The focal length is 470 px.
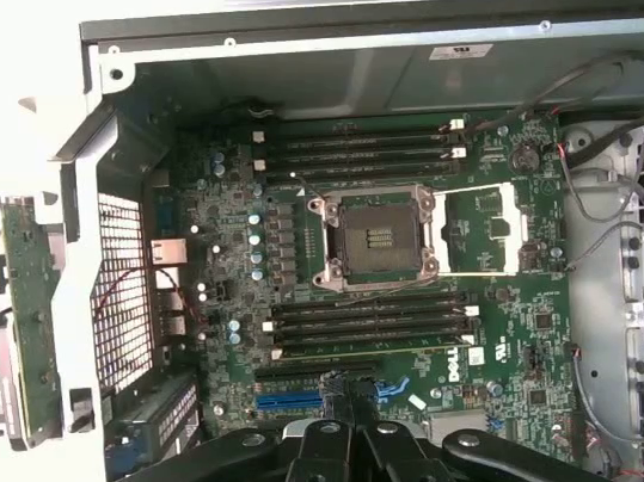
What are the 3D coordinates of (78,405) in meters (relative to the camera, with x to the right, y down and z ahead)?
(-0.106, 0.072, 0.202)

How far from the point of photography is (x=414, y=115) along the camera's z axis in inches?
13.94

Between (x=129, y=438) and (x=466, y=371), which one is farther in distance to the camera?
(x=466, y=371)

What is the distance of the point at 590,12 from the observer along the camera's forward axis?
0.21 m

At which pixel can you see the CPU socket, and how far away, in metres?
(374, 238), 0.353 metres

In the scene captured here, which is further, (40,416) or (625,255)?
(625,255)

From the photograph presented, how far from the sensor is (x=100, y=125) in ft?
0.71

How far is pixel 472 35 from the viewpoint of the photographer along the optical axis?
20.8cm

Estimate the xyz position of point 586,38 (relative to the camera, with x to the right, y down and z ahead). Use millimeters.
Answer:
(133, -102, 236)

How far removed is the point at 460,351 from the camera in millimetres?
356

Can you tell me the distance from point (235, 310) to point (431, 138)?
19.5cm

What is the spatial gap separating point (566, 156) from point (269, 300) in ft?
0.85

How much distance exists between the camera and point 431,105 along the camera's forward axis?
0.35 m

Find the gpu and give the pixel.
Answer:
[29,309]

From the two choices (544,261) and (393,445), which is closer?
(393,445)

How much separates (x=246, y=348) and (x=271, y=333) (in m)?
0.03

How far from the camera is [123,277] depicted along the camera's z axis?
27.6 cm

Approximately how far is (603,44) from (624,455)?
305 mm

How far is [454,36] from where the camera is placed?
0.21 m
